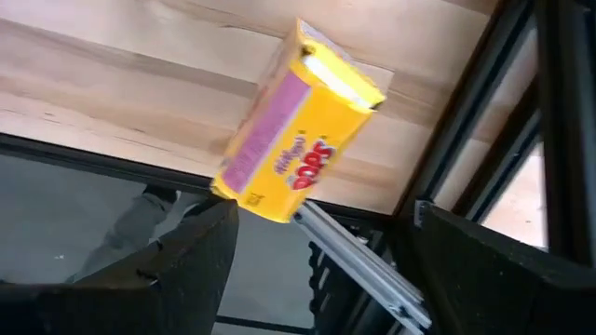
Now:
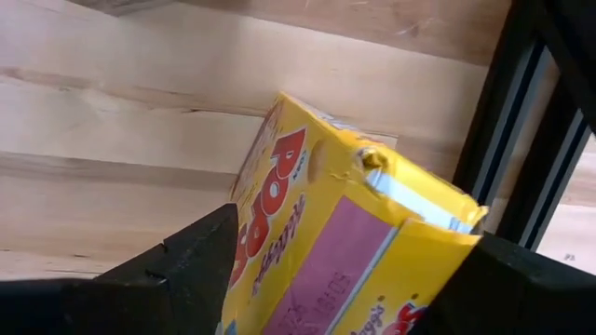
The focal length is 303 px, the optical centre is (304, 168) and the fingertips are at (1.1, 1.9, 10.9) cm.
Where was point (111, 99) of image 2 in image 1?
[167, 9]
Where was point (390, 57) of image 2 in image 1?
out of view
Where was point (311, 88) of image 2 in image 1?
[325, 19]
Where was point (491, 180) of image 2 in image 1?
[468, 120]
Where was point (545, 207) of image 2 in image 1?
[518, 154]
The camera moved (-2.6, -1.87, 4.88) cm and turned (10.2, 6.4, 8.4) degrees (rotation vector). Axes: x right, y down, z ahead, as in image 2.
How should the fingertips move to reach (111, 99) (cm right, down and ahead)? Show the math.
Same point in image 1: (167, 9)
Lens distortion: small
Without the rotation = (167, 9) rotated by (-10.2, -6.4, -8.4) degrees = (117, 88)
Disparity in y = 88 - 99 = -11 px
Pixels from centre = 88 - 168 = -80 px
Depth = (focal length * move down - pixels from centre * move ahead) / disparity = (303 * (-1.87) - (-80) * 4.88) / (-11) = (-566.61 - (-390.4)) / (-11) = -176.21 / (-11) = 16.0 cm
Right of the camera = (x - centre x) * depth / focal length = (111 - 304) * 16.0 / 303 = -10.2 cm
Down from the camera = (y - centre y) * depth / focal length = (99 - 168) * 16.0 / 303 = -3.6 cm
From the fingertips = (right, down, depth) - fingertips = (-10.2, -3.6, 16.0) - (1.1, 1.9, 10.9) = (-11.3, -5.5, 5.1) cm
Between the fingers? no
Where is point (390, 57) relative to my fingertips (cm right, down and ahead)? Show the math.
Same point in image 1: out of view, so can't triangulate
Estimated depth ~ 17.5 cm
Right of the camera = (x - centre x) * depth / focal length = (390 - 304) * 17.5 / 303 = 5.0 cm
Down from the camera = (y - centre y) * depth / focal length = (57 - 168) * 17.5 / 303 = -6.4 cm
From the fingertips = (right, down, depth) - fingertips = (5.0, -6.4, 17.5) - (1.1, 1.9, 10.9) = (3.9, -8.3, 6.6) cm
Between the fingers? no
